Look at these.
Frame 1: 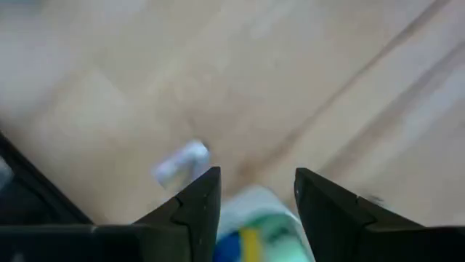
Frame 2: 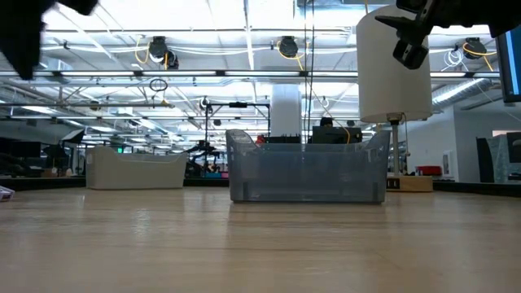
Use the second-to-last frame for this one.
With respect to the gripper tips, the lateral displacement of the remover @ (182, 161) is 6 centimetres left.
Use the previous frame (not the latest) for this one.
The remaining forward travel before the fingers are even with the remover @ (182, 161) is 12 centimetres.
